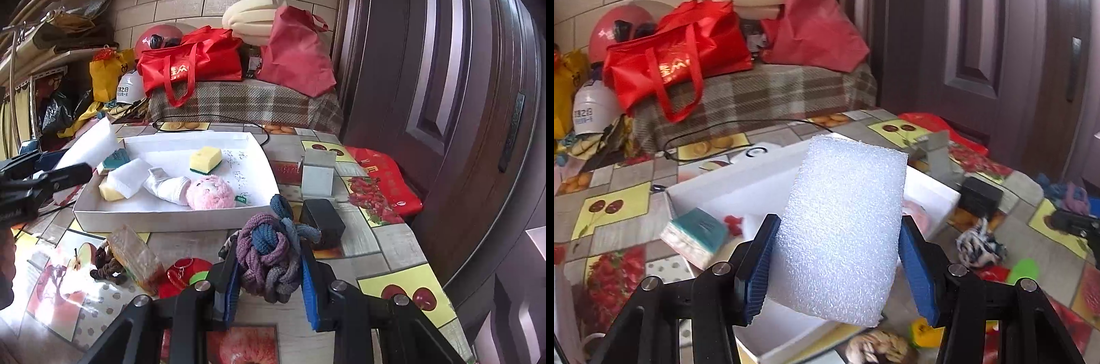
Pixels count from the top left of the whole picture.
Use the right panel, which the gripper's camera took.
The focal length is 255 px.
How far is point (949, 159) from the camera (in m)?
0.465
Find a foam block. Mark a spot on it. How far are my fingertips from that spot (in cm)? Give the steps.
Where the fingertips would meet: at (837, 226), depth ≈ 13.1 cm
Foam block: at (841, 232), depth ≈ 10.1 cm
Forward = object depth - fingertip depth = 10.1 - 13.1 = -3.0 cm
Right of the fingertips ≈ 0.2 cm
Down from the fingertips ≈ -0.5 cm
Total distance = √(forward² + right² + down²) = √((-3.0)² + 0.2² + (-0.5)²) = 3.0 cm
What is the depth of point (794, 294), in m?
0.088
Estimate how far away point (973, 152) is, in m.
0.483
